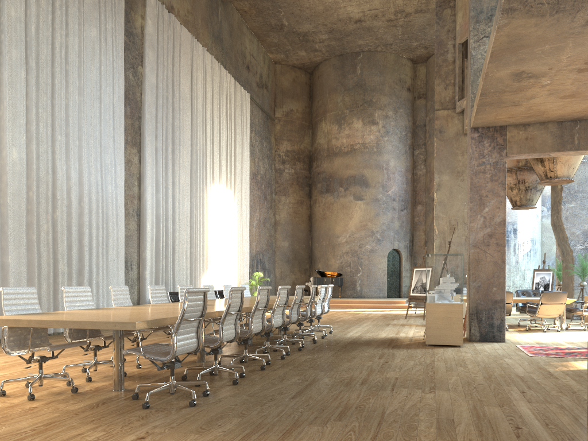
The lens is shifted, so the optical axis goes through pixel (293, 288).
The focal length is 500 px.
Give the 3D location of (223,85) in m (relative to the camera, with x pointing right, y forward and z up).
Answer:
(-2.49, 17.86, 7.20)

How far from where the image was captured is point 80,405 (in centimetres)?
440

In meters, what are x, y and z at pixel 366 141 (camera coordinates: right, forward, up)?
(3.31, 22.97, 6.70)

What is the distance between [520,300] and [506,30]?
7117mm

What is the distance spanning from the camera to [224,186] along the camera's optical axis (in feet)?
59.2

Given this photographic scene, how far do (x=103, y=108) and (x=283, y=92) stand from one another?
14584 millimetres

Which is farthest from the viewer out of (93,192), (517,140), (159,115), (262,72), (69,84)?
(262,72)

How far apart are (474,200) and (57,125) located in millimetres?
8116

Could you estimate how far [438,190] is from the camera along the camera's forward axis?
1593 cm

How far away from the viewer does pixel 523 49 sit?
6.01 metres

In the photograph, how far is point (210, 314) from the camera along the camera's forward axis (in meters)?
5.26

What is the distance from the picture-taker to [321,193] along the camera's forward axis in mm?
24149

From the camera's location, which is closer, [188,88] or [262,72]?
[188,88]

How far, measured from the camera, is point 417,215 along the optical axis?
2427 centimetres

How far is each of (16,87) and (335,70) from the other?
681 inches

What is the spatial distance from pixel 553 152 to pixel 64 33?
31.7ft

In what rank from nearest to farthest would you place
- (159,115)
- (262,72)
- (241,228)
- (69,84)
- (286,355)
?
(286,355) < (69,84) < (159,115) < (241,228) < (262,72)

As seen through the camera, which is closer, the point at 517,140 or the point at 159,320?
the point at 159,320

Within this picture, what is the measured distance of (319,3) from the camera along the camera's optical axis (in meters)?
19.0

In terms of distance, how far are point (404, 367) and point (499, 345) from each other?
305 centimetres

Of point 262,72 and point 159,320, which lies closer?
point 159,320

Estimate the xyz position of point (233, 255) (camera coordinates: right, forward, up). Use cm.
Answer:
(-227, 1892, 123)

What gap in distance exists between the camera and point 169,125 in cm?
1413
